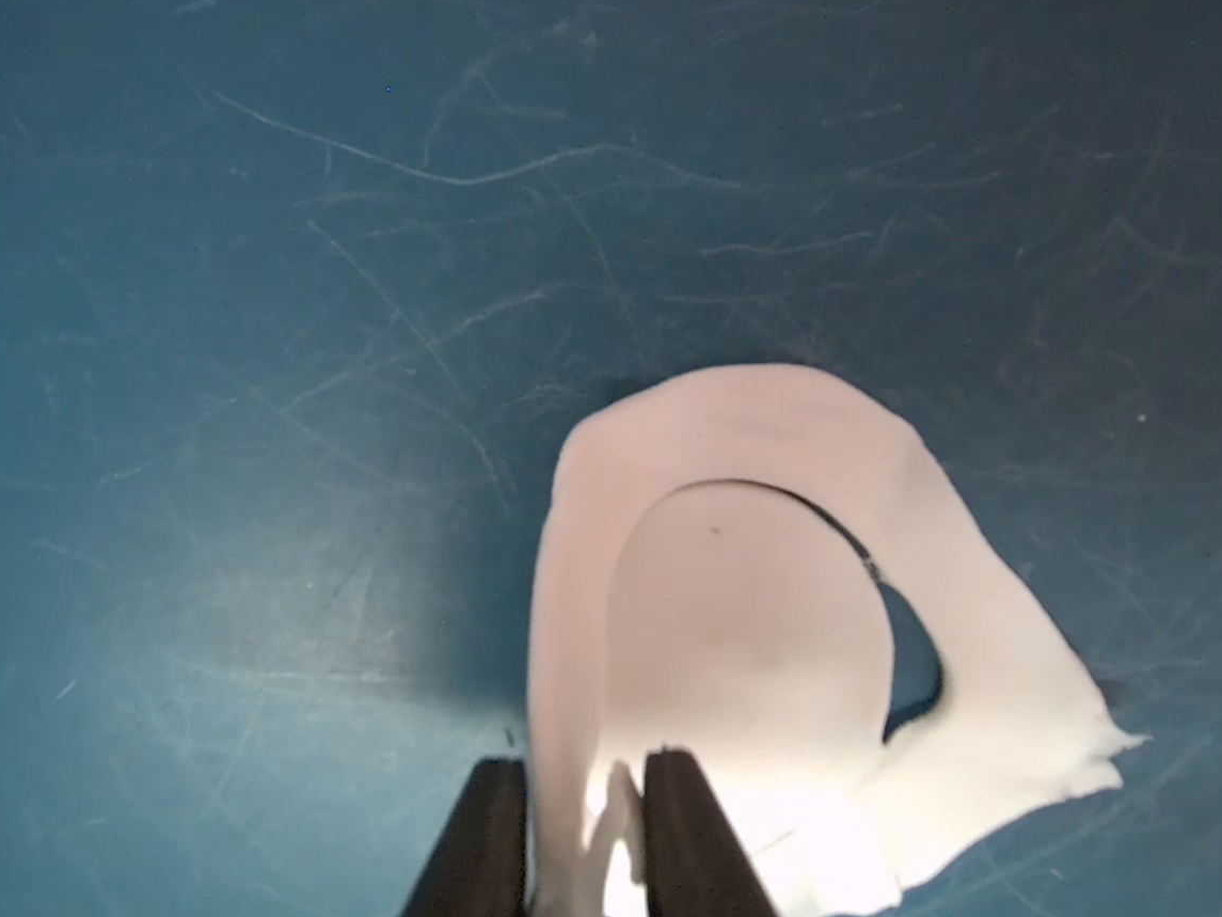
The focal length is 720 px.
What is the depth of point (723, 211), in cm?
12.3
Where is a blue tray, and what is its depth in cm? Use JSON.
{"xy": [160, 154], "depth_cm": 11.8}
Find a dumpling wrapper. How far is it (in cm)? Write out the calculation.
Position in the image: (709, 630)
Endpoints: (777, 365), (842, 914)
Apparent span = sqrt((842 - 777)**2 + (914 - 365)**2) = 553 px
Real span ~ 9.7 cm
Distance from the camera = focal length * real span / apparent span = 720 * 9.7 / 553 = 12.6 cm
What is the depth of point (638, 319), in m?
0.12
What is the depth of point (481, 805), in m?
0.09
